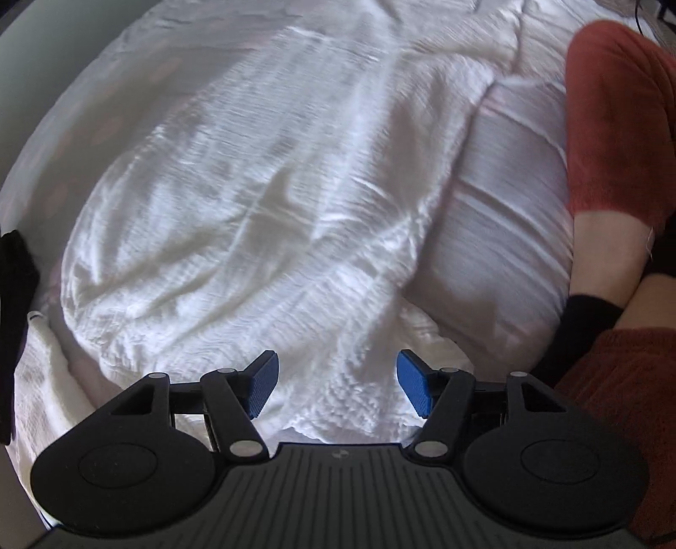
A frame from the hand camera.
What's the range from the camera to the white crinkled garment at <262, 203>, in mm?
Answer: Its depth is about 274mm.
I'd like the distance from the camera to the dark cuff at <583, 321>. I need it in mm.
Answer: That's 186mm.
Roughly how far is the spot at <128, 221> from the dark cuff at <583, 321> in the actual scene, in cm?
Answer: My estimate is 45.2cm.
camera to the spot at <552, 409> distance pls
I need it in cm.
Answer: Its depth is about 7.1cm.
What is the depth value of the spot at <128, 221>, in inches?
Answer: Approximately 11.7in.
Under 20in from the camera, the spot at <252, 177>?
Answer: Yes.
